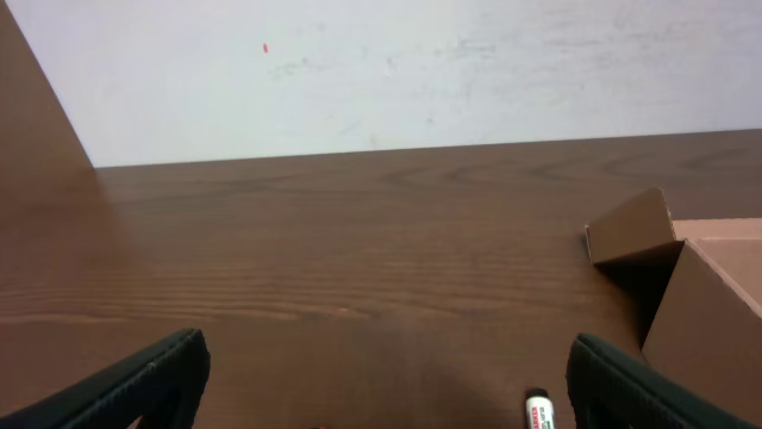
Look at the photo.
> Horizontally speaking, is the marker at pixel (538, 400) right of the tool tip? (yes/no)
Yes
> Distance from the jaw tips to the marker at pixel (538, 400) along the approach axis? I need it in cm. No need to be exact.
9 centimetres
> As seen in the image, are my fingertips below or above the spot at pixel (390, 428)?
Above
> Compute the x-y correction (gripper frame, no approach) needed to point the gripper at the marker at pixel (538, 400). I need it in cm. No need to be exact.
Right by 10 centimetres and down by 14 centimetres
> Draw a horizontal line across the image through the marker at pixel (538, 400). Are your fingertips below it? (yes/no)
No
